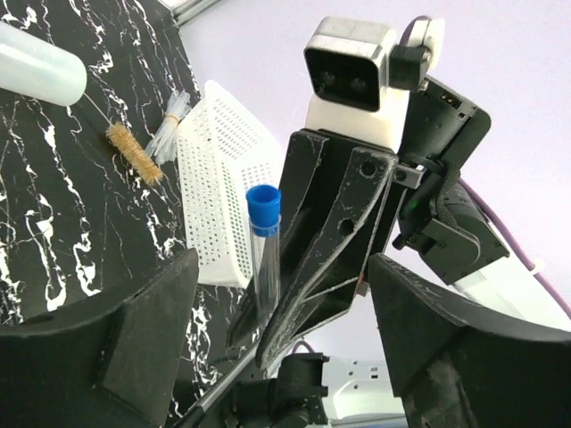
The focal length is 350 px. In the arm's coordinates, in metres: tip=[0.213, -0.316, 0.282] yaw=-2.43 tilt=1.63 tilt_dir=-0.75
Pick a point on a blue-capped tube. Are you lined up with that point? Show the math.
Blue-capped tube: at (264, 198)
Going straight down, the gripper lands at: (272, 265)
Error right in the picture: about -0.030 m
Error up in the picture: about 0.006 m
Picture right, in the arm's axes = (cos(yaw), sin(yaw)) = (cos(-2.43), sin(-2.43)) = (-0.757, -0.653)
Picture up, in the arm's axes = (-sin(yaw), cos(yaw)) = (0.653, -0.757)
Move = error right * picture right + error up * picture up = -0.030 * (-0.757, -0.653) + 0.006 * (0.653, -0.757) = (0.027, 0.015) m
Target = tip + move = (0.213, -0.316) + (0.027, 0.015) = (0.240, -0.301) m
Length of the move = sqrt(0.027^2 + 0.015^2) = 0.031 m
Lined up (within 0.02 m)? 0.031 >= 0.02, so no
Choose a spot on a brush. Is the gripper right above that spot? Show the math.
Brush: at (119, 135)
Going straight down, the gripper lands at: (272, 265)
Error right in the picture: about -0.002 m
Error up in the picture: about 0.308 m
Picture right, in the arm's axes = (cos(yaw), sin(yaw)) = (cos(-2.43), sin(-2.43)) = (-0.757, -0.653)
Picture up, in the arm's axes = (-sin(yaw), cos(yaw)) = (0.653, -0.757)
Move = error right * picture right + error up * picture up = -0.002 * (-0.757, -0.653) + 0.308 * (0.653, -0.757) = (0.203, -0.232) m
Target = tip + move = (0.213, -0.316) + (0.203, -0.232) = (0.416, -0.548) m
Length of the move = sqrt(0.203^2 + (-0.232)^2) = 0.308 m
Lined up (within 0.02 m)? 0.308 >= 0.02, so no
